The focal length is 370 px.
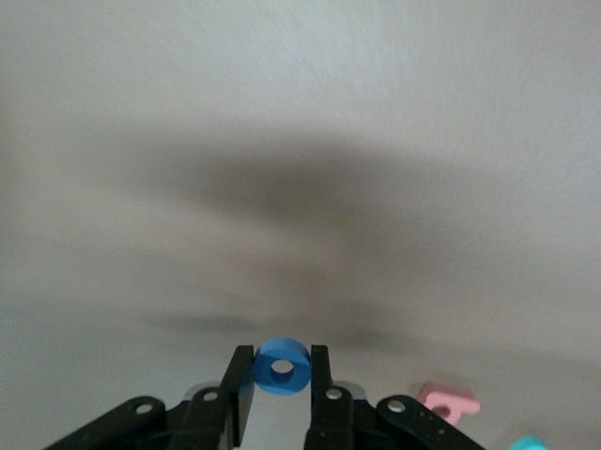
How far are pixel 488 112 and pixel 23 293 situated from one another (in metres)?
0.247

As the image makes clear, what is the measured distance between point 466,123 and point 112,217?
0.171 meters

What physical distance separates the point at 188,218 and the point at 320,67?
0.092 m

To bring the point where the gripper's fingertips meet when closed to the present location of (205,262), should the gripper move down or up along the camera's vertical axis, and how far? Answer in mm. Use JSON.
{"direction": "up", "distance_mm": 46}

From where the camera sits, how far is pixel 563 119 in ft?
0.528

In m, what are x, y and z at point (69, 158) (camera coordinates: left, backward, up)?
(0.108, -0.167, 0.033)

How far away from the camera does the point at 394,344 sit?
0.200m

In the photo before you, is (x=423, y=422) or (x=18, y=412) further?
(x=18, y=412)

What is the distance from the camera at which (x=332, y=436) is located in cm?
9.0

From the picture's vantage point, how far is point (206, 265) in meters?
0.185

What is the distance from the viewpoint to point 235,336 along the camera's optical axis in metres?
0.198

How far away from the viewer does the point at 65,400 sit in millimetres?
214

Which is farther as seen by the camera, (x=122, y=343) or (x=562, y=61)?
(x=122, y=343)

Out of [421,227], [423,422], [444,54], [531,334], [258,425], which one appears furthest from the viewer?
[258,425]

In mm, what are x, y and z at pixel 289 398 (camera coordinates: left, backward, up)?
(8, -211, -99)

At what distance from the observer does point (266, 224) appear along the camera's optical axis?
6.98 inches

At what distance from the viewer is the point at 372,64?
15.4 centimetres

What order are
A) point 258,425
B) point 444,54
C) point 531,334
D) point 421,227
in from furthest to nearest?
point 258,425
point 531,334
point 421,227
point 444,54

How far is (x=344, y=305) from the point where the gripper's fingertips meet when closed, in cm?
4.8

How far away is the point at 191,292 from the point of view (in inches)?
7.46

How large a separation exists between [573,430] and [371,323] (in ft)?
0.486

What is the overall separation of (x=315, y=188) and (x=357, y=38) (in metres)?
0.066

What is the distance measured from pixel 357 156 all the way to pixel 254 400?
151 mm

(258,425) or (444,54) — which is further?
(258,425)

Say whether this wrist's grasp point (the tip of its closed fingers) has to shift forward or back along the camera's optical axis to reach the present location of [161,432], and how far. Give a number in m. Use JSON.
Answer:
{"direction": "back", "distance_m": 0.058}

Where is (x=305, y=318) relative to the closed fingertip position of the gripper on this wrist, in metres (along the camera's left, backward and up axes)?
(-0.012, -0.030, 0.015)

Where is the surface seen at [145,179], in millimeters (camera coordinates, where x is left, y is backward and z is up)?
(74, -170, 23)
